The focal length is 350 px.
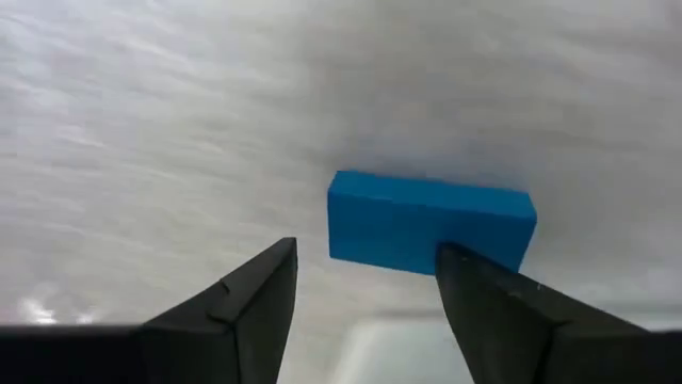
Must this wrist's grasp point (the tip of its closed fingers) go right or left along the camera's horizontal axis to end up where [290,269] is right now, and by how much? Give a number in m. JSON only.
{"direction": "left", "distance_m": 0.024}

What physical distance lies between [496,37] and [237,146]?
0.092m

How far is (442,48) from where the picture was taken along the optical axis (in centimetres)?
9.7

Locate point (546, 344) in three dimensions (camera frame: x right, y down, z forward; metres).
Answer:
(0.037, 0.027, 0.062)

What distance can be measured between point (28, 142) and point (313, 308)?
149 millimetres

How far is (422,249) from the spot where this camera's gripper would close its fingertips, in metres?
0.018

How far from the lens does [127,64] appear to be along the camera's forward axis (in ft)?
0.390

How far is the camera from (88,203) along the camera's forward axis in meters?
0.162

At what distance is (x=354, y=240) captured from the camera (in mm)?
122

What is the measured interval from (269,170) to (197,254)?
68 millimetres

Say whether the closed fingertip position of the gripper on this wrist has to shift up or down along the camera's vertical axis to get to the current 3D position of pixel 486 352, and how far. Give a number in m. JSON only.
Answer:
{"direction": "down", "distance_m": 0.019}

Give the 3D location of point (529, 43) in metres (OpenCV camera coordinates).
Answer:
(0.050, -0.040, 0.092)

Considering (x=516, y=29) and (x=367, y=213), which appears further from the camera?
(x=367, y=213)

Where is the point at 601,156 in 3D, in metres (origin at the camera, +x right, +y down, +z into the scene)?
(0.079, -0.011, 0.104)

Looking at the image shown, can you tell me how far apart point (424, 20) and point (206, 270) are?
0.149m

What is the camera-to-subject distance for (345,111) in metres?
0.113

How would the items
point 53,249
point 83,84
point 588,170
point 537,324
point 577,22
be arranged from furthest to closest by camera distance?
point 53,249 → point 83,84 → point 588,170 → point 577,22 → point 537,324

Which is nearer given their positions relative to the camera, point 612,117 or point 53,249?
point 612,117

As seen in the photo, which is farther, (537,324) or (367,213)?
(367,213)

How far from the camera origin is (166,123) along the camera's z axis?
0.129 meters

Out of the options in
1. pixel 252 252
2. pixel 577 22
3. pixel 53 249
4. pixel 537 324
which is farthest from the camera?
pixel 53 249

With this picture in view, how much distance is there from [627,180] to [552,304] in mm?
70

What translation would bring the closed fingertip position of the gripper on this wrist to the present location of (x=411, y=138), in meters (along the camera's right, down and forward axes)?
(0.013, -0.037, 0.005)

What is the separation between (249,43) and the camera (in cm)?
10.6

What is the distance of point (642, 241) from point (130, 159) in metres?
0.197

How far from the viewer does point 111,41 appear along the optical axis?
0.115 meters

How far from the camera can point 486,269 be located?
83 millimetres
